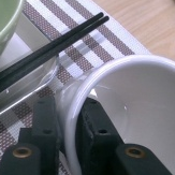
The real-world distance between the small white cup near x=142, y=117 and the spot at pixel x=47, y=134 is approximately 10 centimeters.
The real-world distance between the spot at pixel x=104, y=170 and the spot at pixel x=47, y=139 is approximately 2 centimeters.
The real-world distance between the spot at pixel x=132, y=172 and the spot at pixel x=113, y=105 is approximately 11 centimeters.
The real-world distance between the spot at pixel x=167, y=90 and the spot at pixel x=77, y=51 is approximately 10 centimeters.
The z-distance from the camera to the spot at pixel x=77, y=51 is 20 centimeters.
